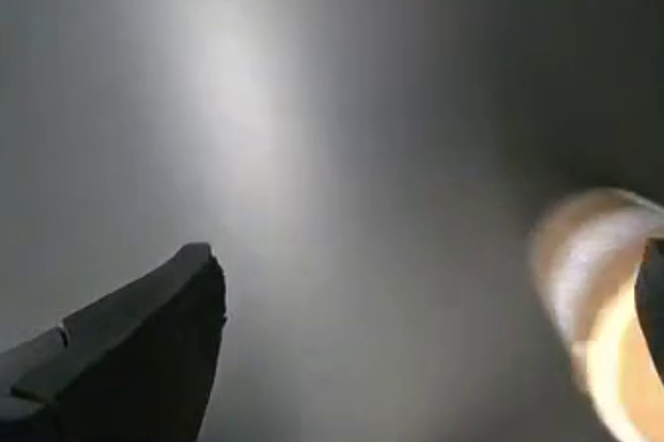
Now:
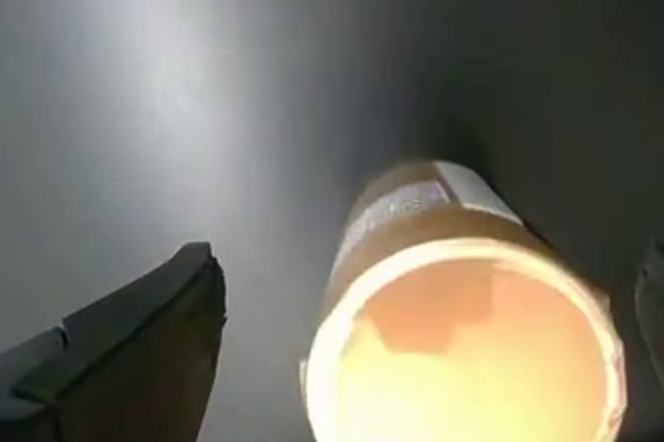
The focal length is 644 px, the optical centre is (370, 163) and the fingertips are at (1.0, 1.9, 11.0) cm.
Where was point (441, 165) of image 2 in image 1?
[622, 193]
